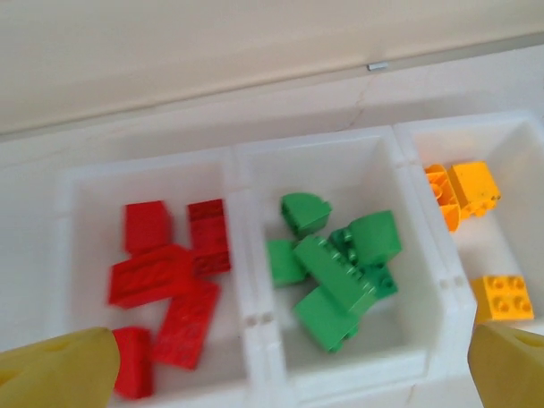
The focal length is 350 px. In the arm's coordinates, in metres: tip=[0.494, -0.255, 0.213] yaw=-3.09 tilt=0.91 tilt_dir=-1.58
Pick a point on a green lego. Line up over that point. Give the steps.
Green lego: pixel (331, 326)
Where the gripper would land: (278, 368)
Gap right in the picture ≈ 0.039 m
Gap up in the picture ≈ 0.030 m
Picture right, in the arm's axes = (cos(yaw), sin(yaw)) = (cos(-3.09), sin(-3.09)) = (-0.999, -0.052)
Picture up, in the arm's axes = (-sin(yaw), cos(yaw)) = (0.052, -0.999)
Move = gap right · picture right + gap up · picture up = 0.039 · (-0.999, -0.052) + 0.030 · (0.052, -0.999) = (-0.037, -0.032) m
Goal = tip + move = (0.494, -0.255) + (-0.037, -0.032) = (0.457, -0.287) m
Distance to move = √((-0.037)² + (-0.032)²) = 0.049 m
Lined up to begin with (within 0.02 m)? 0.049 ≥ 0.02, so no
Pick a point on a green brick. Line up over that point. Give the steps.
Green brick: pixel (344, 282)
Where the gripper would land: (278, 368)
Gap right in the picture ≈ 0.047 m
Gap up in the picture ≈ 0.057 m
Picture right, in the arm's axes = (cos(yaw), sin(yaw)) = (cos(-3.09), sin(-3.09)) = (-0.999, -0.052)
Picture up, in the arm's axes = (-sin(yaw), cos(yaw)) = (0.052, -0.999)
Move = gap right · picture right + gap up · picture up = 0.047 · (-0.999, -0.052) + 0.057 · (0.052, -0.999) = (-0.044, -0.059) m
Goal = tip + move = (0.494, -0.255) + (-0.044, -0.059) = (0.450, -0.314) m
Distance to move = √((-0.044)² + (-0.059)²) = 0.074 m
Lined up to begin with (within 0.02 m)? 0.074 ≥ 0.02, so no
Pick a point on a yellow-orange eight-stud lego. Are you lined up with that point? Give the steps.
Yellow-orange eight-stud lego: pixel (502, 295)
Where the gripper would land: (278, 368)
Gap right in the picture ≈ 0.165 m
Gap up in the picture ≈ 0.049 m
Picture right, in the arm's axes = (cos(yaw), sin(yaw)) = (cos(-3.09), sin(-3.09)) = (-0.999, -0.052)
Picture up, in the arm's axes = (-sin(yaw), cos(yaw)) = (0.052, -0.999)
Move = gap right · picture right + gap up · picture up = 0.165 · (-0.999, -0.052) + 0.049 · (0.052, -0.999) = (-0.162, -0.058) m
Goal = tip + move = (0.494, -0.255) + (-0.162, -0.058) = (0.332, -0.313) m
Distance to move = √((-0.162)² + (-0.058)²) = 0.172 m
Lined up (within 0.02 m)? 0.172 ≥ 0.02, so no
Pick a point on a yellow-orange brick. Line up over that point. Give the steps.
Yellow-orange brick: pixel (478, 194)
Where the gripper would land: (278, 368)
Gap right in the picture ≈ 0.170 m
Gap up in the picture ≈ 0.135 m
Picture right, in the arm's axes = (cos(yaw), sin(yaw)) = (cos(-3.09), sin(-3.09)) = (-0.999, -0.052)
Picture up, in the arm's axes = (-sin(yaw), cos(yaw)) = (0.052, -0.999)
Move = gap right · picture right + gap up · picture up = 0.170 · (-0.999, -0.052) + 0.135 · (0.052, -0.999) = (-0.163, -0.144) m
Goal = tip + move = (0.494, -0.255) + (-0.163, -0.144) = (0.331, -0.399) m
Distance to move = √((-0.163)² + (-0.144)²) = 0.217 m
Lined up to begin with (within 0.02 m)? 0.217 ≥ 0.02, so no
